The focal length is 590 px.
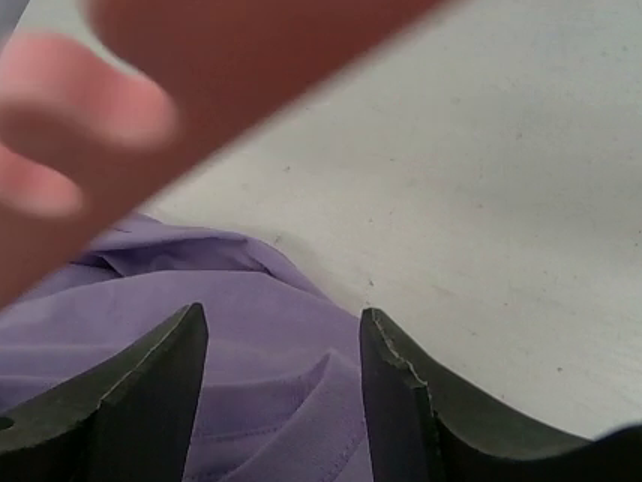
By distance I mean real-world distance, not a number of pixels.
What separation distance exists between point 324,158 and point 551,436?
0.899 ft

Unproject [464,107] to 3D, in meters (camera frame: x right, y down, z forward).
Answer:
(0.073, -0.068, 0.302)

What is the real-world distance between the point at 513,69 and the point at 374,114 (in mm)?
76

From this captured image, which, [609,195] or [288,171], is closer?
[609,195]

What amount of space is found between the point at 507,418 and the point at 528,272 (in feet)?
0.606

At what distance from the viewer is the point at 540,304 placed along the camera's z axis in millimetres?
249

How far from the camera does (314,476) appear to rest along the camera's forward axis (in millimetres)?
218

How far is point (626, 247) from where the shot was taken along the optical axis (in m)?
0.240

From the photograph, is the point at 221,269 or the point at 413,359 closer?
the point at 413,359

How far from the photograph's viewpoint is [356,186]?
12.55 inches

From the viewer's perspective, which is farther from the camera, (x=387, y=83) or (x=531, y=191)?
(x=387, y=83)

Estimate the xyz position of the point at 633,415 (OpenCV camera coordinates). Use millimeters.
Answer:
(116, 65, 218)

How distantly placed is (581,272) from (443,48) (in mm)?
145

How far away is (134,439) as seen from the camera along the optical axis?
88 mm

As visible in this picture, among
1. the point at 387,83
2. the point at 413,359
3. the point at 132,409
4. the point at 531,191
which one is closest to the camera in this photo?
the point at 132,409

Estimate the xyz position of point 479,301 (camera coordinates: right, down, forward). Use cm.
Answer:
(7.0, 2.7, 26.3)

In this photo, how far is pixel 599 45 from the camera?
27.6cm

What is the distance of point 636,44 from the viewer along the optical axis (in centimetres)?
26.7

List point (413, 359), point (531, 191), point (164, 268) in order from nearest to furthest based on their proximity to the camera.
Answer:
point (413, 359) → point (531, 191) → point (164, 268)

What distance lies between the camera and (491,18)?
1.021 feet

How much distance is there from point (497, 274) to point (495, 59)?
0.114 m

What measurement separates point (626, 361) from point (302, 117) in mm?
219

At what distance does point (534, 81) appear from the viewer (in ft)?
0.939
